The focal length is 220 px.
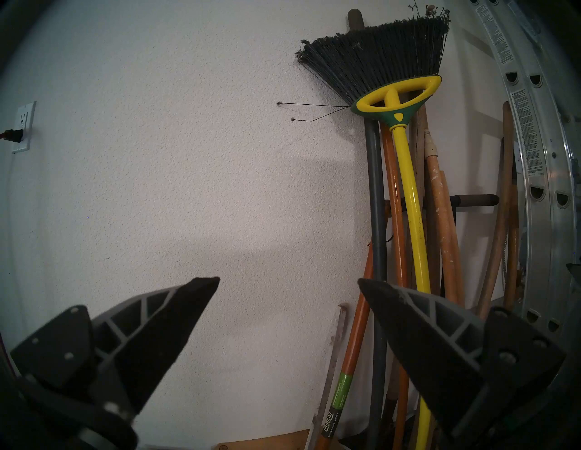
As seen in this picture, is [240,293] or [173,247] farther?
[240,293]

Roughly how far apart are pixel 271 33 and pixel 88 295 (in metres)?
0.69

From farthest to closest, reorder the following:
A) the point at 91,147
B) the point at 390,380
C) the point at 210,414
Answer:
the point at 390,380 > the point at 210,414 > the point at 91,147

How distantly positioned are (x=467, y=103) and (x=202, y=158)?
791 millimetres

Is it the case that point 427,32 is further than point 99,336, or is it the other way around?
point 427,32

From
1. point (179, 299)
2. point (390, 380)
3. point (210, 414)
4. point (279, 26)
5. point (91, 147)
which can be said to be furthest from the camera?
point (390, 380)

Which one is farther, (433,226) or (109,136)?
(433,226)

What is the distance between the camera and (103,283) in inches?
16.08

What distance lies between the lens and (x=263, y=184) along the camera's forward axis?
46.7cm

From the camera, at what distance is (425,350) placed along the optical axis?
0.07m

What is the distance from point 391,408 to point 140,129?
97.0 cm

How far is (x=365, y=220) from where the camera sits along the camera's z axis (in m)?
0.54

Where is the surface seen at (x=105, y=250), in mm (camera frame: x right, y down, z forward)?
(-374, 55, 404)

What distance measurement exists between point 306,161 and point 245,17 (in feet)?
1.13

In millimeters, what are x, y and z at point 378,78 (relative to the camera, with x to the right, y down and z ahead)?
(182, -294, 409)

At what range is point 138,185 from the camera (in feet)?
1.33

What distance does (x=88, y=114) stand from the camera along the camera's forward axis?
0.36m

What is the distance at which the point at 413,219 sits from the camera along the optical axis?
0.39 meters

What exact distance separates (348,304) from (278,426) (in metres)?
0.43

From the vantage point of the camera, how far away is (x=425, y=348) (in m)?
0.07

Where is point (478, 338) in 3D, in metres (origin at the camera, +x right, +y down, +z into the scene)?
(0.060, 0.036, 0.058)

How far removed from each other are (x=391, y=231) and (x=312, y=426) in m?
0.53

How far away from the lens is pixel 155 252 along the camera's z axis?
1.409ft
